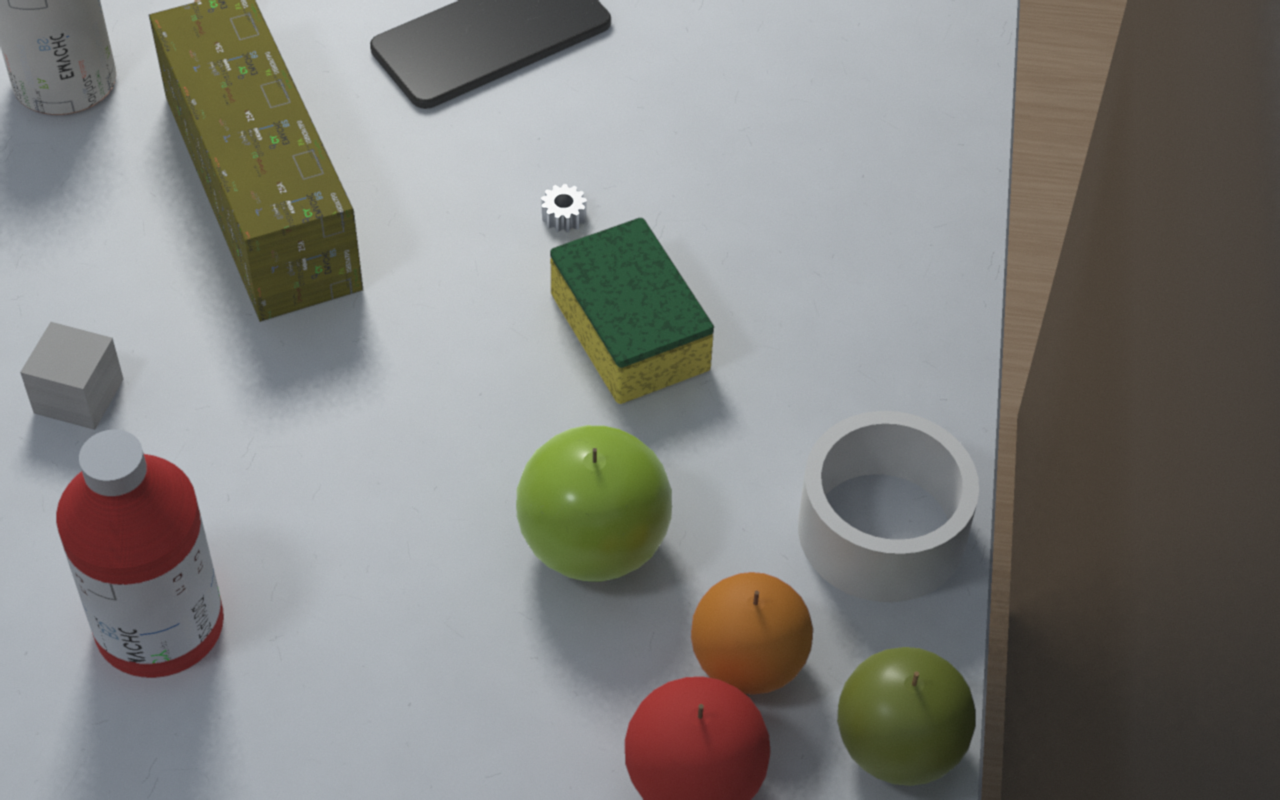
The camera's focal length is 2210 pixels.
<question>narrower than 3 centimeters, the cube at (72, 375)? (Y/N)</question>
<answer>N.</answer>
<question>narrower than 13 centimeters, the bottle? (Y/N)</question>
<answer>Y.</answer>
<question>Of the phone and the cube at (72, 375), which has the smaller depth?</question>
<answer>The cube.</answer>
<question>I want the one farther from the camera, the bottle or the gear.</question>
<answer>The gear.</answer>
<question>Please estimate how far the cube at (72, 375) lies from the bottle at (139, 558).</question>
<answer>Roughly 19 centimeters.</answer>
